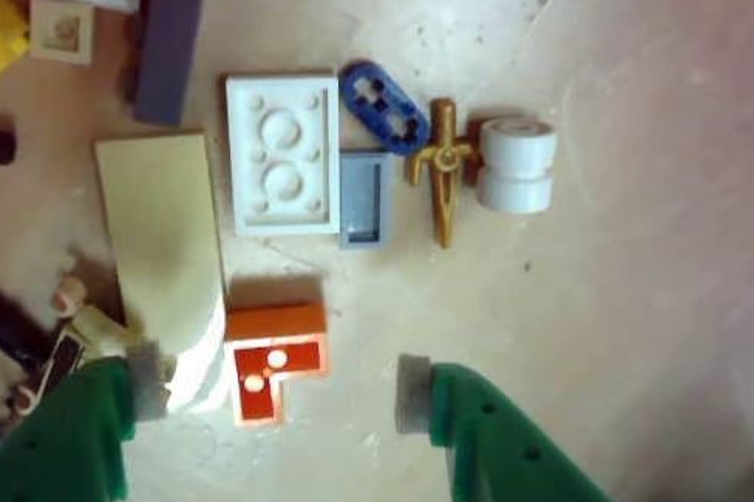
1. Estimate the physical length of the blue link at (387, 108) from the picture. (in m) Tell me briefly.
close to 0.031 m
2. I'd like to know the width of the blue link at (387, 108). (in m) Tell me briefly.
About 0.014 m.
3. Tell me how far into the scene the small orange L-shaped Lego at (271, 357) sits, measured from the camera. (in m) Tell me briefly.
I'd estimate 0.165 m.
